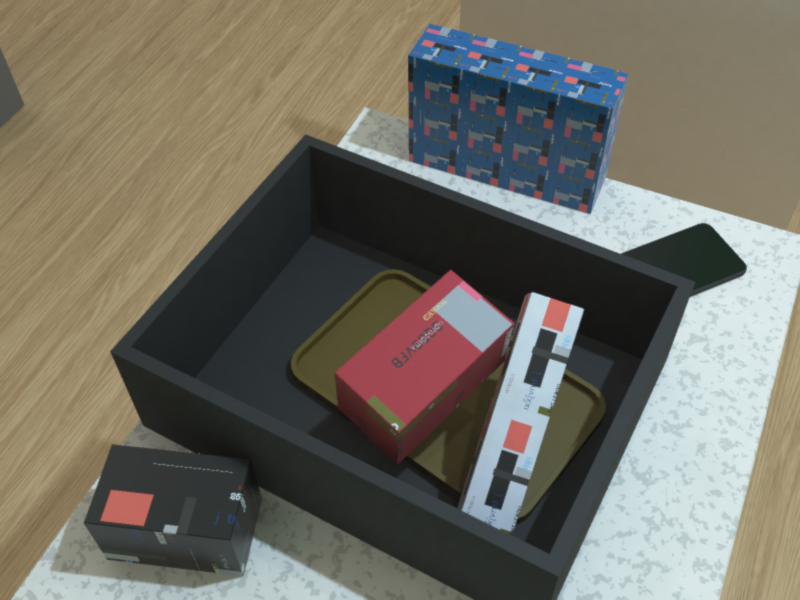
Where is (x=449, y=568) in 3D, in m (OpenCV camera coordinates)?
(0.039, 0.212, 0.746)

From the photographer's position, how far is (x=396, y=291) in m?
0.960

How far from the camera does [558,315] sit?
762 millimetres

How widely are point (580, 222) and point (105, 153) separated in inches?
56.63

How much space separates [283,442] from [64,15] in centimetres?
209.4

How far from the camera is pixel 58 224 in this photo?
201.0cm

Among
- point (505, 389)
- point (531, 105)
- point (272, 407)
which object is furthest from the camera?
point (531, 105)

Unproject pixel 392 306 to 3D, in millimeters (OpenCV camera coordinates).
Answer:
(-8, 7, 948)

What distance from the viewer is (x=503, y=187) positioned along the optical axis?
1.053 meters

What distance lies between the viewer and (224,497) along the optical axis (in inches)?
29.43

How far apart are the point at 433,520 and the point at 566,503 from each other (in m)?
0.171

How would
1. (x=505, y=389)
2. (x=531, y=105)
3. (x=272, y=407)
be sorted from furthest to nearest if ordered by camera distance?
(x=531, y=105), (x=272, y=407), (x=505, y=389)

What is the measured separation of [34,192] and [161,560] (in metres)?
1.498

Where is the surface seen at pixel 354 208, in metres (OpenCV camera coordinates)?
(-0.047, -0.094, 0.966)

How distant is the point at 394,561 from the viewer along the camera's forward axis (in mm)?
789

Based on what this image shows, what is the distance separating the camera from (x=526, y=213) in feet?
3.387

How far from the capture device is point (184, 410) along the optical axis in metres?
0.790

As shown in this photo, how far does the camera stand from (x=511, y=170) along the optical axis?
3.375 ft

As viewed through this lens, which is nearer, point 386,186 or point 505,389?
point 505,389

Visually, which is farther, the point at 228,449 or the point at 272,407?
the point at 272,407

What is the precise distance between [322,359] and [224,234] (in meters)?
0.153

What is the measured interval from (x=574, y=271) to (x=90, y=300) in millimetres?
1280

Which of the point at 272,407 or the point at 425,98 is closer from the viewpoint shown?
the point at 272,407
